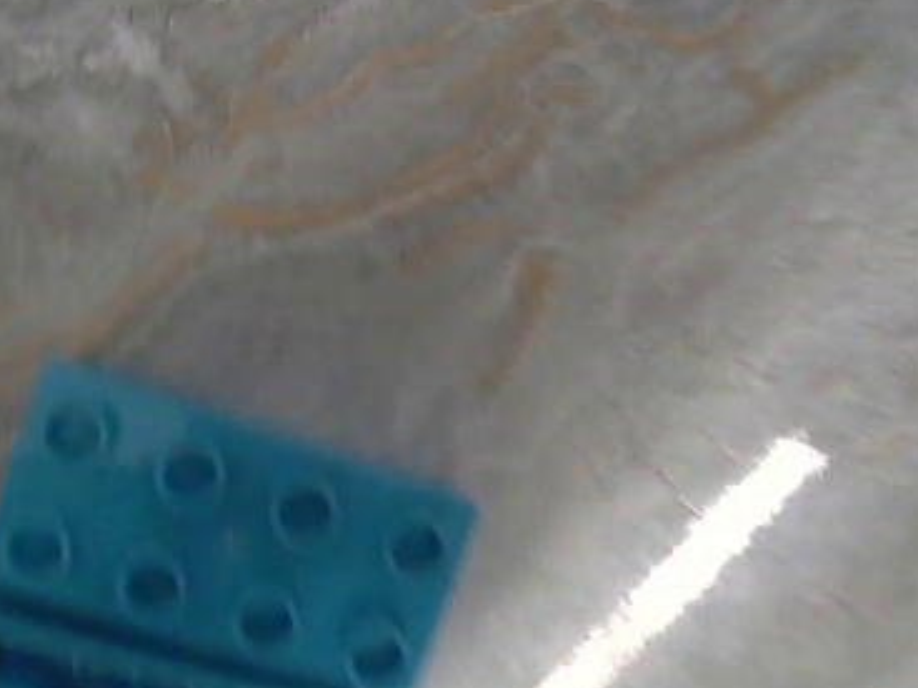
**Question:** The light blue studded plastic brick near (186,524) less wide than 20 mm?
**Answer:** no

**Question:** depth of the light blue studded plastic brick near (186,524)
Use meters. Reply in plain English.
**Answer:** The z-distance from the camera to the light blue studded plastic brick near (186,524) is 0.135 m.

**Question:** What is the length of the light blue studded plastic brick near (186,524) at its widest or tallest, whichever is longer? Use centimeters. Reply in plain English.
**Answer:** A ruler laid along the light blue studded plastic brick near (186,524) would read about 6.2 cm.

